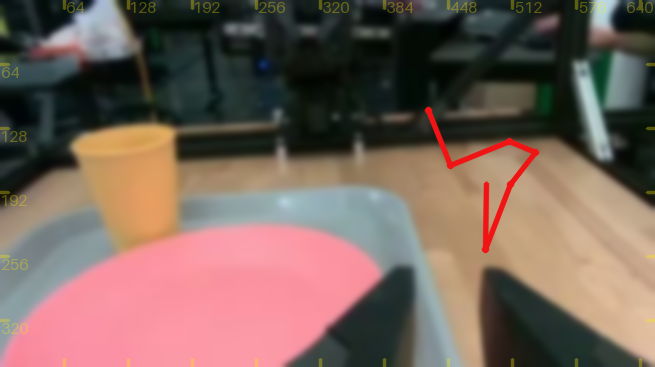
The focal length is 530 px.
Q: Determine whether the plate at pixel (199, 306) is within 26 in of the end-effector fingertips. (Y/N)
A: Y
